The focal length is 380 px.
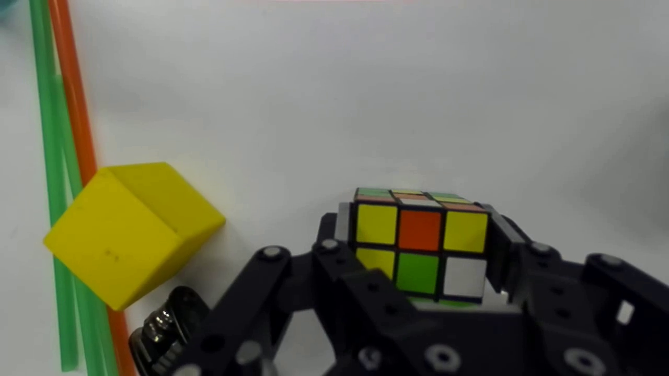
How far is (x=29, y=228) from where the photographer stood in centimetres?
23.6

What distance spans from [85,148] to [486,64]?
232mm

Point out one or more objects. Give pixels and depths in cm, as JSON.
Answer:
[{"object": "plain yellow block", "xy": [130, 228], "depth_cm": 17.1}, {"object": "orange straw", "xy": [73, 94], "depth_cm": 22.2}]

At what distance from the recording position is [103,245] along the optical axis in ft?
0.57

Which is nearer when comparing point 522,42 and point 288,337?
point 522,42

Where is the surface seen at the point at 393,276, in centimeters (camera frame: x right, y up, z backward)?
(2.3, -3.6, -15.8)

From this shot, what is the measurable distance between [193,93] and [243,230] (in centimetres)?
8.4

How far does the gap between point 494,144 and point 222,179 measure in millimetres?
153

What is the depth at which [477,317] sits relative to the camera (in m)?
0.10

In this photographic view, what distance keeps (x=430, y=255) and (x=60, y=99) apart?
0.23 meters

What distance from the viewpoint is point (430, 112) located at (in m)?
0.21

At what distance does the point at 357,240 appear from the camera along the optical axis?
15.7cm

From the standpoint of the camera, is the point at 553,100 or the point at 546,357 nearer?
the point at 546,357

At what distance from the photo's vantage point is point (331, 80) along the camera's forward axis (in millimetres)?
211

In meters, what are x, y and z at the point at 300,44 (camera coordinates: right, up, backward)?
(-0.020, 0.080, -0.211)

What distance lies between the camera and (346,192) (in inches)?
8.55

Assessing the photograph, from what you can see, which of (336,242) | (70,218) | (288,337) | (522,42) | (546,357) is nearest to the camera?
(546,357)

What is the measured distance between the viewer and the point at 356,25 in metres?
0.21
